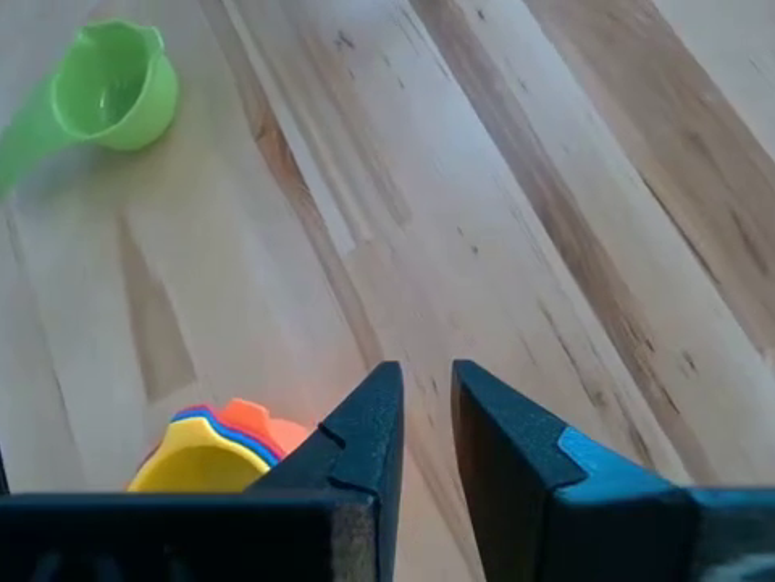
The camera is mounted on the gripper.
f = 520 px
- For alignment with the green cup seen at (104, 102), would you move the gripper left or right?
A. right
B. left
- B
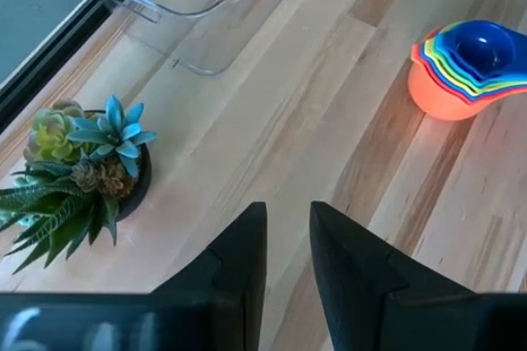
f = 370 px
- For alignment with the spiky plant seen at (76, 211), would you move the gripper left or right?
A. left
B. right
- A
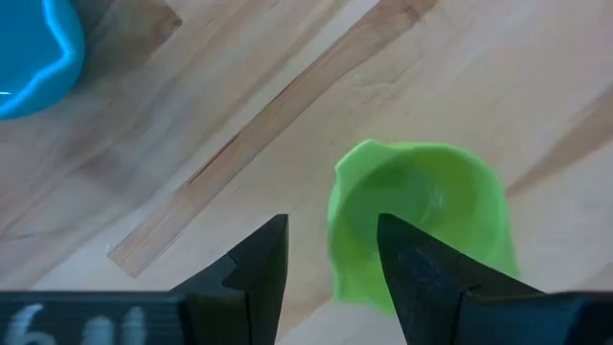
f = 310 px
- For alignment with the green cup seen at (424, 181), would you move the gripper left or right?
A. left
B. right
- B
